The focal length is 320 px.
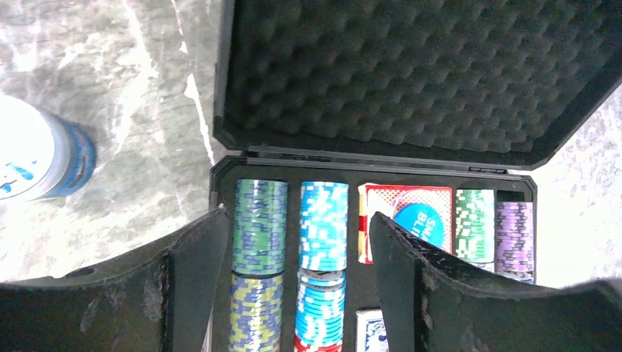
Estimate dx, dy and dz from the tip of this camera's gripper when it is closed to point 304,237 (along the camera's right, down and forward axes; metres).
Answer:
(0.002, 0.029, 0.097)

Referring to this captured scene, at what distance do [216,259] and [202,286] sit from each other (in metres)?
0.018

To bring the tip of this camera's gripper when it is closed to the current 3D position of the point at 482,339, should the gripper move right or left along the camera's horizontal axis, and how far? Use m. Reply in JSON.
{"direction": "right", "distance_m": 0.037}

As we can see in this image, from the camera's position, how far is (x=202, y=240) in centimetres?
11.4

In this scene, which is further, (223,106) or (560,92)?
(560,92)

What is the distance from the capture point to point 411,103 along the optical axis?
0.911 feet

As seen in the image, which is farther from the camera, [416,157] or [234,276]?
[416,157]

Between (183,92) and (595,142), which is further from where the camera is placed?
(595,142)

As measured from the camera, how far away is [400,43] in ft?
0.778

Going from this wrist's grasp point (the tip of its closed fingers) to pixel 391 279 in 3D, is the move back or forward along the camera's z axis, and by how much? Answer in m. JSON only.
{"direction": "back", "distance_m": 0.042}

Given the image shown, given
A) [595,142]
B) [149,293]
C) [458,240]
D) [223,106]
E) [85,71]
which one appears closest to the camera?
[149,293]

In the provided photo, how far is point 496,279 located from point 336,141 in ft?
0.658

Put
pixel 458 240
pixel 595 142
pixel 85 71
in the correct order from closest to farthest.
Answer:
pixel 85 71
pixel 458 240
pixel 595 142

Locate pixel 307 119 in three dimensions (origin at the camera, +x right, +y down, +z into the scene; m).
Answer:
(-0.002, -0.047, 0.255)

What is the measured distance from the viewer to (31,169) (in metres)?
0.183

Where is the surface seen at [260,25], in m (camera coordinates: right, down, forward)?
(-0.031, -0.096, 0.197)

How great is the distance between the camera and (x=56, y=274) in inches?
9.61

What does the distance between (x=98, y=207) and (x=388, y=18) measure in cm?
26.6

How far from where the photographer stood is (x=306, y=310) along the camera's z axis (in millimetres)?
242

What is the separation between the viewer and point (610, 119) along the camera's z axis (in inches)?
18.08

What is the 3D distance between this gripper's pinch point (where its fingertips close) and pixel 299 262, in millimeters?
112

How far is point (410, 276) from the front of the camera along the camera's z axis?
0.286 ft

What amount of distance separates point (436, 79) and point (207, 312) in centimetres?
25.1

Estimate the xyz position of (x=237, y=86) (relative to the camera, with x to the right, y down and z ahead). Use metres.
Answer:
(-0.051, -0.064, 0.221)

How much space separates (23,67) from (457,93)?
358 millimetres

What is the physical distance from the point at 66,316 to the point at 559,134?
1.290ft

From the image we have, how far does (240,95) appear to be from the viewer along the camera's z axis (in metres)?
0.225
